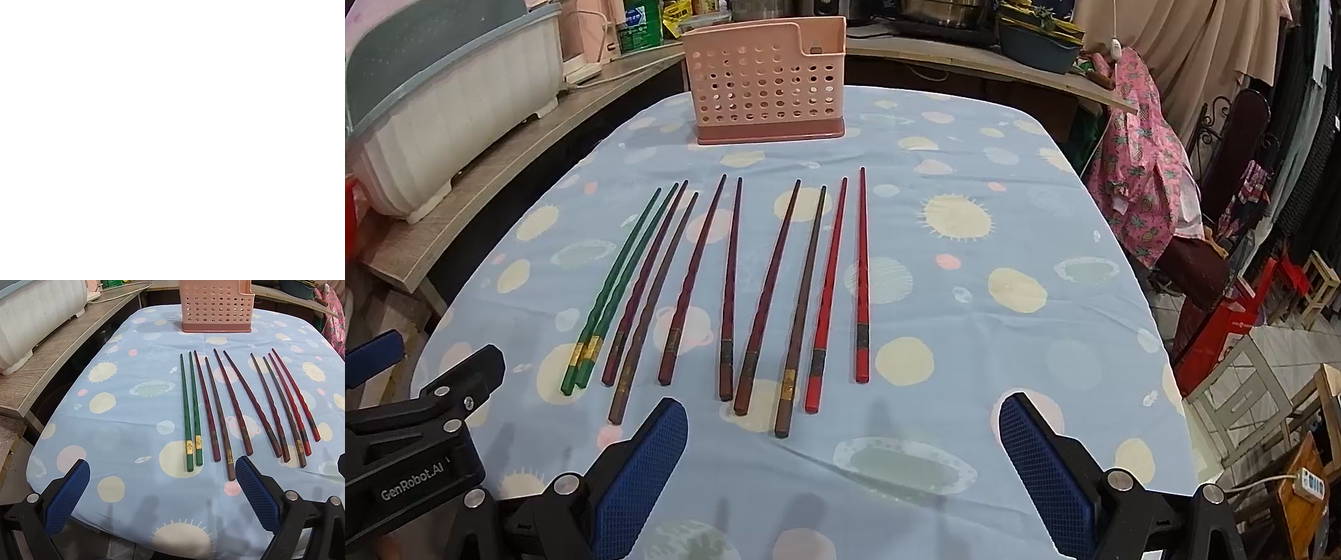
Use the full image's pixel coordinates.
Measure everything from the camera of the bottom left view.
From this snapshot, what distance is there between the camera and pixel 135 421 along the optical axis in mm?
257

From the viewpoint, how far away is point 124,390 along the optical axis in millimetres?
299

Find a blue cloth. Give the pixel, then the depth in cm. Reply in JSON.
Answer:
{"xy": [131, 421], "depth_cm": 25.7}

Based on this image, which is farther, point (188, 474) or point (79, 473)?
point (188, 474)

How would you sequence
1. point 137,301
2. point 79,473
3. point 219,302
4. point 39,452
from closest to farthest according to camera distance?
point 79,473 < point 39,452 < point 219,302 < point 137,301

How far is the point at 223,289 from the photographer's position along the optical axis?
31.5 cm

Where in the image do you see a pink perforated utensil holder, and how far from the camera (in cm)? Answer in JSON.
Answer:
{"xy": [215, 303], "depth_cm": 34.5}

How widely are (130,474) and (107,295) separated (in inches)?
27.41

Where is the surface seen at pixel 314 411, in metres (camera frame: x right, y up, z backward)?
(0.240, 0.008, -0.236)

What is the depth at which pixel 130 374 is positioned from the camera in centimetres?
32.5

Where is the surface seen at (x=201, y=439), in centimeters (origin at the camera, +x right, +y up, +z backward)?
(3.7, -2.6, -23.1)

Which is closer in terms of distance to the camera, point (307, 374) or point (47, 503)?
point (47, 503)

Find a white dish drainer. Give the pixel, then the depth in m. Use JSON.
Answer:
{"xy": [19, 318], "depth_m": 0.219}

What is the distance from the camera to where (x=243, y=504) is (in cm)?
17.5

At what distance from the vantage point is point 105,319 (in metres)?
0.404

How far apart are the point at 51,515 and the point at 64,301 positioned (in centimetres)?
48.8

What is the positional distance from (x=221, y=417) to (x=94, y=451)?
182 mm

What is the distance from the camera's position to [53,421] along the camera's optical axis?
26.6 cm

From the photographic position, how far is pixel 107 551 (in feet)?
2.052

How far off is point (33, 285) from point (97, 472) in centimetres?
39.8
